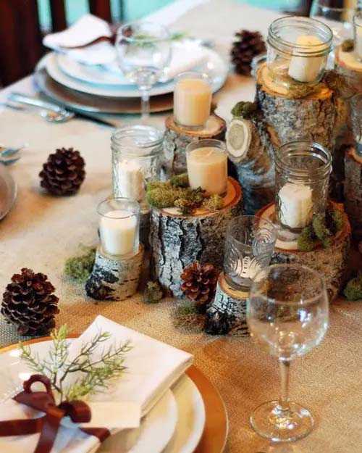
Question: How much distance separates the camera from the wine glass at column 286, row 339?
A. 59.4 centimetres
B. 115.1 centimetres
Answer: B

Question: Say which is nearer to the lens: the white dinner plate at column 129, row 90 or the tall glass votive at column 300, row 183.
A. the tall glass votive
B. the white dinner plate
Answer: A

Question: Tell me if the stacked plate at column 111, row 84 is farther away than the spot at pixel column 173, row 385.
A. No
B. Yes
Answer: B

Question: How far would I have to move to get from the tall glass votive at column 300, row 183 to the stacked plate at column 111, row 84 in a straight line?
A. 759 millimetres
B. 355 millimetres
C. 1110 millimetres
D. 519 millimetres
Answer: D

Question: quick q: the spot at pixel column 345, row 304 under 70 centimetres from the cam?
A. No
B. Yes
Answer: A

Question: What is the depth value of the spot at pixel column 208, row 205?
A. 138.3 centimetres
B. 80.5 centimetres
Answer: A

